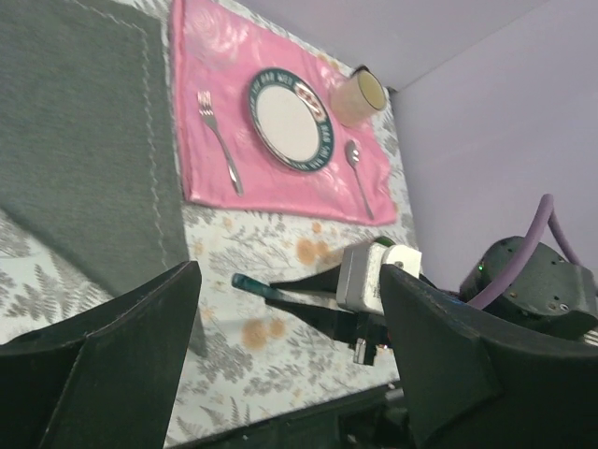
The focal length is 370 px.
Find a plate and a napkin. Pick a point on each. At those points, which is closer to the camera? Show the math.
Plate: pixel (290, 116), depth ~ 66.9 cm
Napkin: pixel (220, 49), depth ~ 60.3 cm
Depths: 60.3 < 66.9
Closer: napkin
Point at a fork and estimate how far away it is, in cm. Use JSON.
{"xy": [204, 98], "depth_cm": 55.0}
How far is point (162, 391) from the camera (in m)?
0.111
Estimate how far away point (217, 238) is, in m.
0.511
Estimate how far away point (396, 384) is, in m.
0.675
